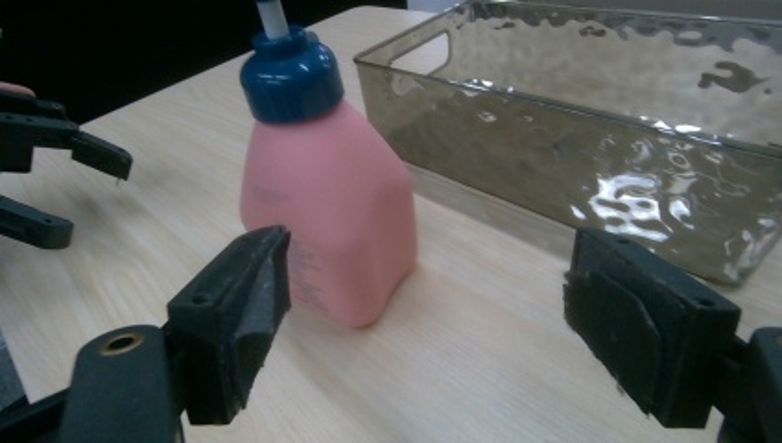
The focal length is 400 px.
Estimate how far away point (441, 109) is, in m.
0.254
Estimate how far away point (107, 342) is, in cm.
6.0
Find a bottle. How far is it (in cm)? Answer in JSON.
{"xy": [327, 185], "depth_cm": 16.1}
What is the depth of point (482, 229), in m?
0.255
